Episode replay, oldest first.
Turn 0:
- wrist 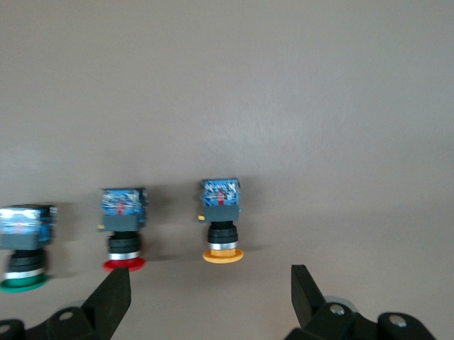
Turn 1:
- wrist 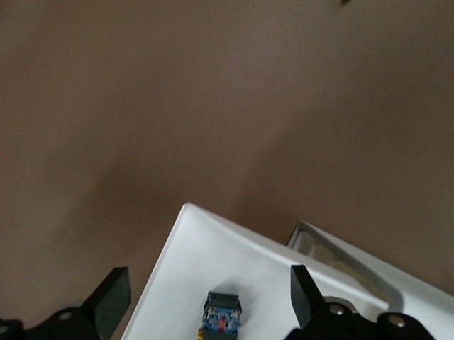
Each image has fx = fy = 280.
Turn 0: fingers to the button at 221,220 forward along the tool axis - 9.6 cm
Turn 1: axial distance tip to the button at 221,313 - 7.7 cm
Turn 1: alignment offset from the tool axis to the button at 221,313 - Right: 0.5 cm; down: 8.1 cm
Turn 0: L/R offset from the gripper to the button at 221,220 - Right: 0.5 cm
